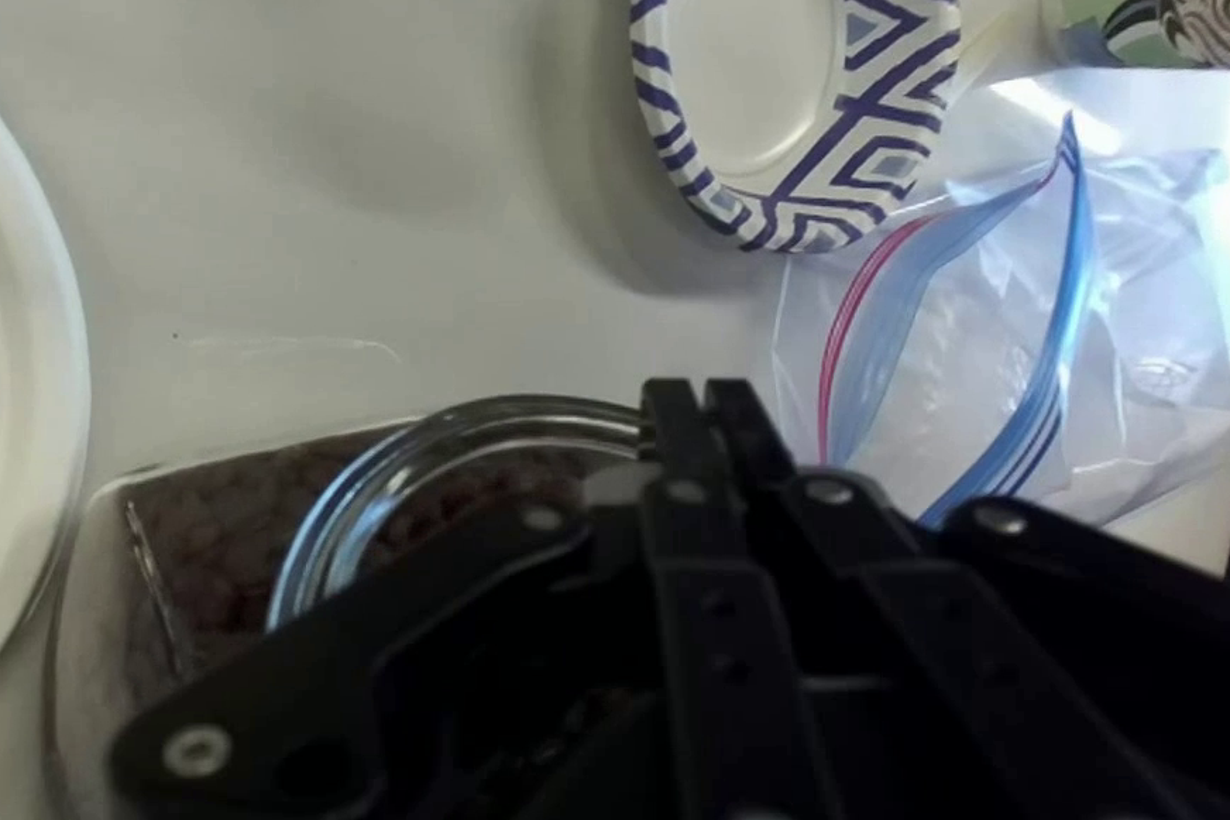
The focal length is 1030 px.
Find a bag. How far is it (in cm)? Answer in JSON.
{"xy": [1009, 354], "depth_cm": 34.8}
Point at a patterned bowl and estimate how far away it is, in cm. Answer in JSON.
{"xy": [801, 195], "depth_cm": 37.6}
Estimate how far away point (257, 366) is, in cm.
29.0
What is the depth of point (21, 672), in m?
0.264
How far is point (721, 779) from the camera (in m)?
0.073
